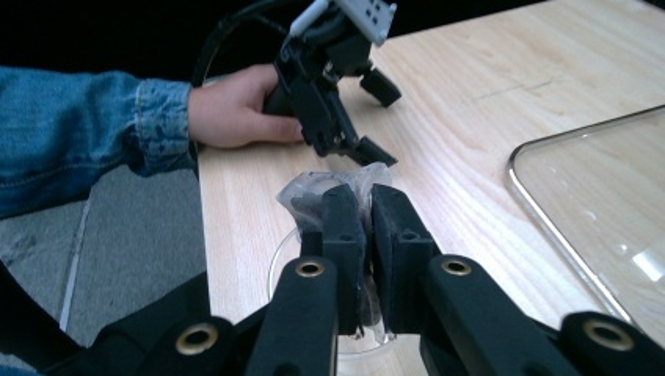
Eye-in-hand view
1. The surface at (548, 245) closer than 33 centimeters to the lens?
yes
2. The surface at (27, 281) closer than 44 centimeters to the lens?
no
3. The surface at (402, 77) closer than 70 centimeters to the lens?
yes
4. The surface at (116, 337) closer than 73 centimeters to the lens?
yes
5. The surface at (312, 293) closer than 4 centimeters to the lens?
no
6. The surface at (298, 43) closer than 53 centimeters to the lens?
yes
